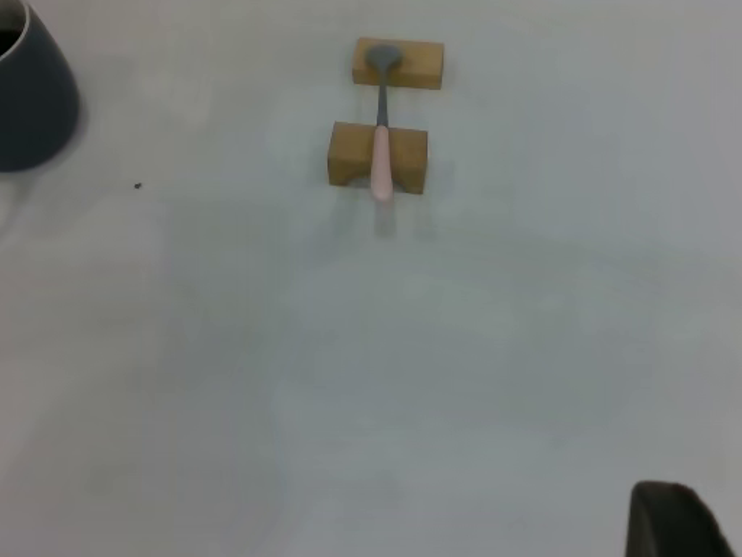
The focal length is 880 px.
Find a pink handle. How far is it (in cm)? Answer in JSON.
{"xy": [381, 174], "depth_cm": 46.0}
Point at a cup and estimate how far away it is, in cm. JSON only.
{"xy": [10, 102], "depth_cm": 44.1}
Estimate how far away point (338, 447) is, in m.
0.410
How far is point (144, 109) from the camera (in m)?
0.502
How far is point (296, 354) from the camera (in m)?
0.433
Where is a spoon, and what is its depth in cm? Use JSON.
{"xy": [384, 55], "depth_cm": 50.4}
